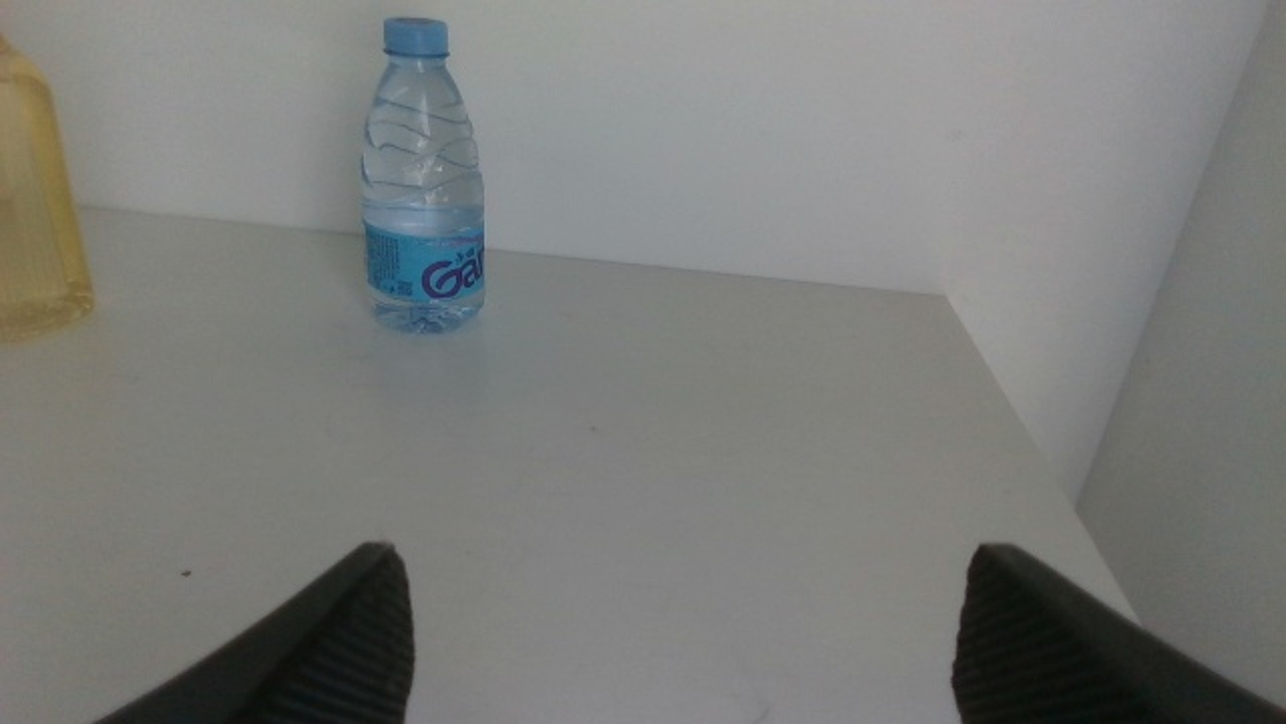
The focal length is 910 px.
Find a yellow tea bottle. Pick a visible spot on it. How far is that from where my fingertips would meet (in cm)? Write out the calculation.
Where the fingertips would meet: at (687, 612), depth ≈ 11.9 cm
Yellow tea bottle: at (47, 294), depth ≈ 48.9 cm
Forward = object depth − fingertip depth = 48.9 − 11.9 = 37.0 cm
Right of the fingertips ≈ -32.0 cm
Down from the fingertips ≈ -7.1 cm
Total distance = √(forward² + right² + down²) = √(37.0² + (-32.0)² + (-7.1)²) = 49.4 cm
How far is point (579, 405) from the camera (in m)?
0.47
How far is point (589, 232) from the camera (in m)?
0.64
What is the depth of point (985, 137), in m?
0.60
